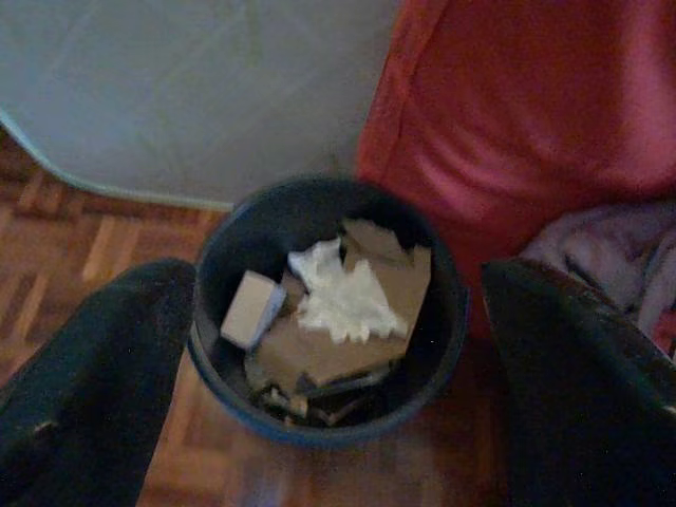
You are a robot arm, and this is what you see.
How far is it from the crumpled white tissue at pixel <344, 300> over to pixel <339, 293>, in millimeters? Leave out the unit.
17
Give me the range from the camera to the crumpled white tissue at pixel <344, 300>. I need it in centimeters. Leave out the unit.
57.8
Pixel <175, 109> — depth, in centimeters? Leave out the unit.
58.1
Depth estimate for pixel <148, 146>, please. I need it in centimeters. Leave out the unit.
65.8
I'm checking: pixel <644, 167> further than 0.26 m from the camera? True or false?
True
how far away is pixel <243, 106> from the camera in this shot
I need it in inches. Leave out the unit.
22.2
